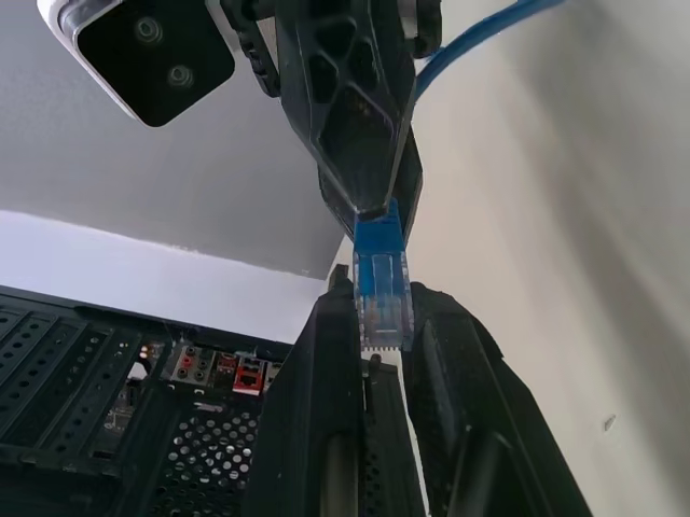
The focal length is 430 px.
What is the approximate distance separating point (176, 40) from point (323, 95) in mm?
79

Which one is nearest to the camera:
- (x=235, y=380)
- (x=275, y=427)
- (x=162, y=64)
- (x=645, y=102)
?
(x=275, y=427)

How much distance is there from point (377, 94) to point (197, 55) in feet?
0.29

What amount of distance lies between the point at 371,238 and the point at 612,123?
5.76 inches

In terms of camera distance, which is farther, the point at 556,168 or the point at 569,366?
the point at 556,168

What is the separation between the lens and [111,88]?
0.421 ft

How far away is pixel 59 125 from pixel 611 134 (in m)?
0.83

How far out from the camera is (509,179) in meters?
0.24

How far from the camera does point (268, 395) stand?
0.220 feet

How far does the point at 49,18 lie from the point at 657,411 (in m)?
0.21

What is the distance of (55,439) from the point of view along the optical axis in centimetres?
23.8

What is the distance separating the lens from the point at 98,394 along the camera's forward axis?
0.27 m

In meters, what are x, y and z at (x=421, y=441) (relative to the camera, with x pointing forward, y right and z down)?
(0.075, 0.014, 0.032)

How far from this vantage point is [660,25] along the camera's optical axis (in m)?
0.16

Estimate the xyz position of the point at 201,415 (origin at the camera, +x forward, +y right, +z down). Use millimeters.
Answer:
(271, -92, 98)

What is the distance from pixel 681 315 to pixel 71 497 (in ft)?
0.91

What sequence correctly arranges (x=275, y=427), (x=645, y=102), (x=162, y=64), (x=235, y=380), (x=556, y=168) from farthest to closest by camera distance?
1. (x=235, y=380)
2. (x=556, y=168)
3. (x=645, y=102)
4. (x=162, y=64)
5. (x=275, y=427)

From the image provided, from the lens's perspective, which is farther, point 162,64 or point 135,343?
point 135,343

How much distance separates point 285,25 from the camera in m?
0.08

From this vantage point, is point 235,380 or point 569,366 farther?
point 235,380

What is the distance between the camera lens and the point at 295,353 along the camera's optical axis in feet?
0.24

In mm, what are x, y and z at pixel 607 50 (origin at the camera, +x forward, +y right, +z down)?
(187, 117, -95)

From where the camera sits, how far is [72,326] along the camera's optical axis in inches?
12.01
